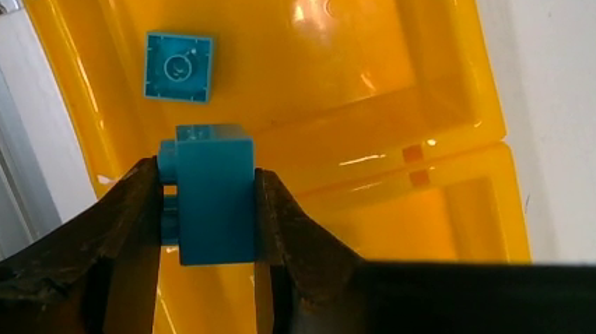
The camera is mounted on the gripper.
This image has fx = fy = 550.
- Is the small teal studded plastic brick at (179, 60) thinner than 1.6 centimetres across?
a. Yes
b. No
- b.
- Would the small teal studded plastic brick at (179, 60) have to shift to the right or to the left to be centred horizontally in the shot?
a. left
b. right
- b.
